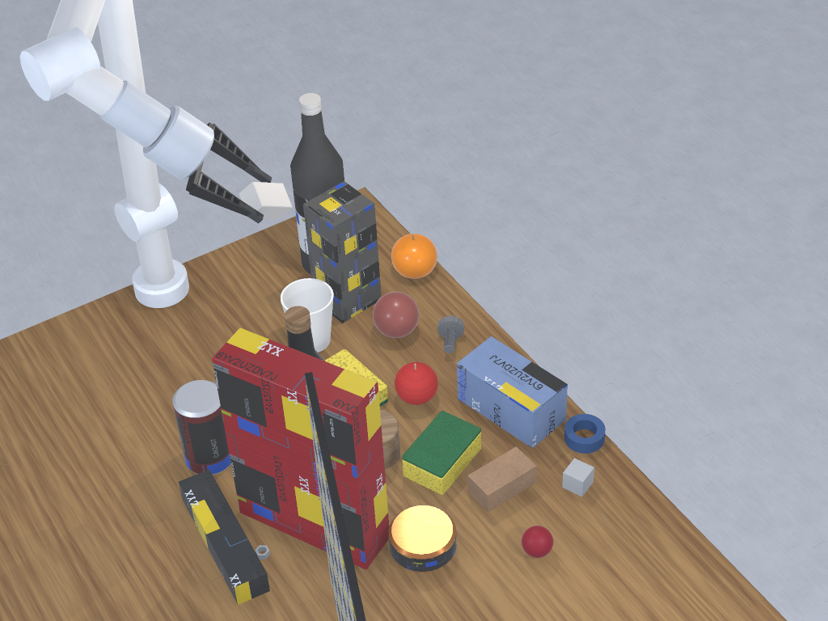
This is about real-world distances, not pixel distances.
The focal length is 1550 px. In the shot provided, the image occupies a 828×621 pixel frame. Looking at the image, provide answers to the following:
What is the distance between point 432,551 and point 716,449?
1.377m

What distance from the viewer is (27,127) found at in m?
4.047

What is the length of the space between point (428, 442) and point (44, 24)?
277.1cm

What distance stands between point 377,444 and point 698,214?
6.646 feet

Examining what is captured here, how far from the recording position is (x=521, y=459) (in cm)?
201.6

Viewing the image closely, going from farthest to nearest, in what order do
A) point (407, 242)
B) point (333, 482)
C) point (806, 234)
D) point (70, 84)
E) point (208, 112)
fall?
point (208, 112) > point (806, 234) > point (407, 242) > point (70, 84) > point (333, 482)

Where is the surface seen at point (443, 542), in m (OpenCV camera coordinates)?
(0.037, 0.287, 1.924)

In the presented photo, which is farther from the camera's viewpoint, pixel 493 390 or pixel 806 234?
pixel 806 234

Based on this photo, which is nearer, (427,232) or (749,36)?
(427,232)

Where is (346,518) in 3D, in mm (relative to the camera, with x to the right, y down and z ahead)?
(-82, 253, 1888)

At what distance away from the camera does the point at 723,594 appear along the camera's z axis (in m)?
1.894

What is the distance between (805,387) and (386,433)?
151.2 centimetres

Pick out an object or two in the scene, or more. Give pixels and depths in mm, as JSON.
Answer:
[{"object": "box", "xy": [344, 248], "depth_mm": 2177}]

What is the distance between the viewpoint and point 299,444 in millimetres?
1837

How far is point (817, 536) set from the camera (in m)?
2.991

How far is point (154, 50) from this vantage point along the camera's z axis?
428.1 cm

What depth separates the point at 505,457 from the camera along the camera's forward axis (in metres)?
2.020

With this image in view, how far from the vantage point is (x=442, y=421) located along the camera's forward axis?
206.2cm
